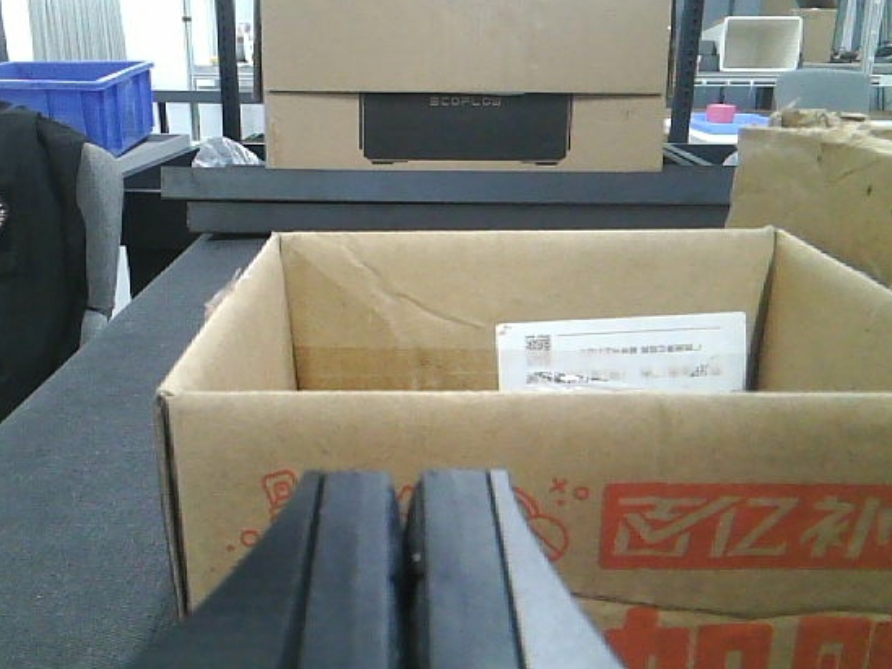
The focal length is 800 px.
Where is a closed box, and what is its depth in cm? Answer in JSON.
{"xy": [460, 56], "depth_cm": 94.0}
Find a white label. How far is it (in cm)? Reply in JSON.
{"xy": [623, 353], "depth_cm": 34.2}
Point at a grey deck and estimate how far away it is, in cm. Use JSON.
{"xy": [34, 561], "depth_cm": 38.5}
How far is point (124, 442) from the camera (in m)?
0.50
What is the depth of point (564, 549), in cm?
21.8
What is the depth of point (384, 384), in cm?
37.2
